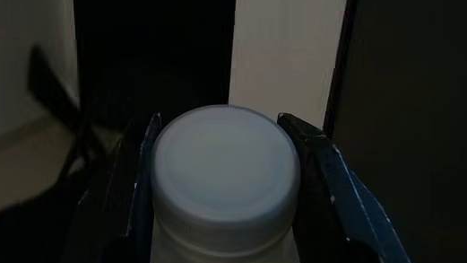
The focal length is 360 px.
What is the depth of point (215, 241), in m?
0.074
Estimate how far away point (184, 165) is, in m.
0.082
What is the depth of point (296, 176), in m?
0.081
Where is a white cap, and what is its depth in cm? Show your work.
Position in the image: (226, 163)
Edges: (152, 179), (298, 179)
Size in the image = 298 - 152 = 146 px
Real size ≈ 3.2 cm
Distance from the camera = focal length × real size / size in the image = 360 × 3.2 / 146 = 7.9 cm
